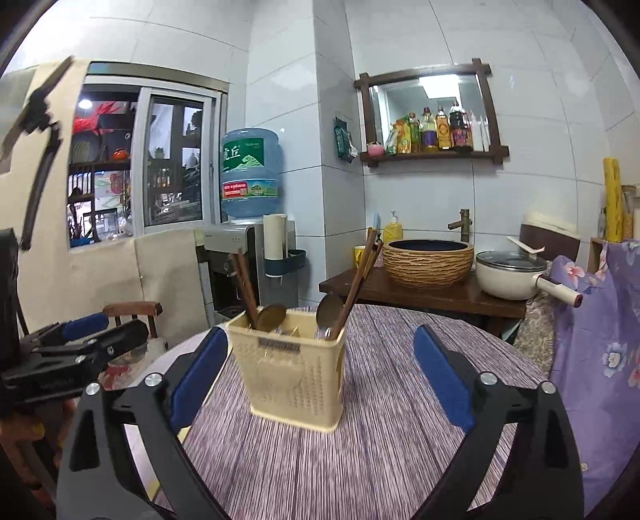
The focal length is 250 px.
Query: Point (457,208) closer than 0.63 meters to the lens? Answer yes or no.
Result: No
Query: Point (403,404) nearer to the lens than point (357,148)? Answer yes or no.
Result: Yes
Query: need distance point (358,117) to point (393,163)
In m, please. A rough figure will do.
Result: About 0.34 meters, straight-line.
